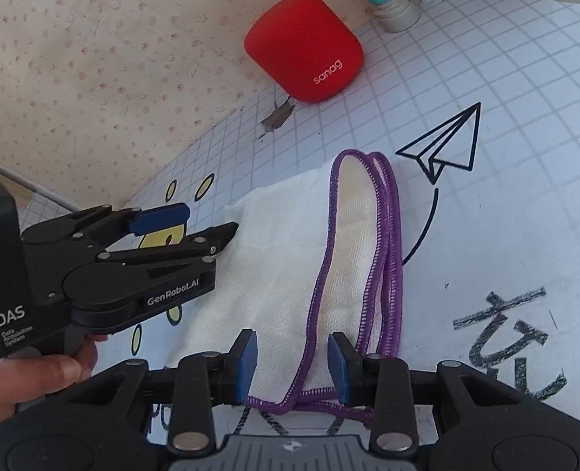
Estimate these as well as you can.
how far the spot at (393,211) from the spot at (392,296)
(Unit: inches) 1.8
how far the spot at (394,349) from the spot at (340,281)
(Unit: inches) 1.7
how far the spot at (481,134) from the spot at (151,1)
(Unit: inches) 12.0
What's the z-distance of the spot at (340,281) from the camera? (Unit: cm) 17.0
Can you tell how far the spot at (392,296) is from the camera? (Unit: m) 0.157
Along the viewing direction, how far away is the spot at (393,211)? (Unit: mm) 174
